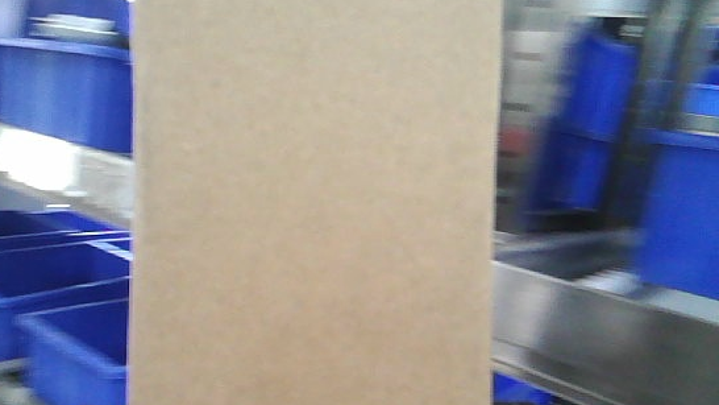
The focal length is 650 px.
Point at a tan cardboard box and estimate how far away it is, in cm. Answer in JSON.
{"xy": [311, 293], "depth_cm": 8.3}
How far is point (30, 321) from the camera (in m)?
1.305
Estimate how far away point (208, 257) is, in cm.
8.3
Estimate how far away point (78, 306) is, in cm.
132.0
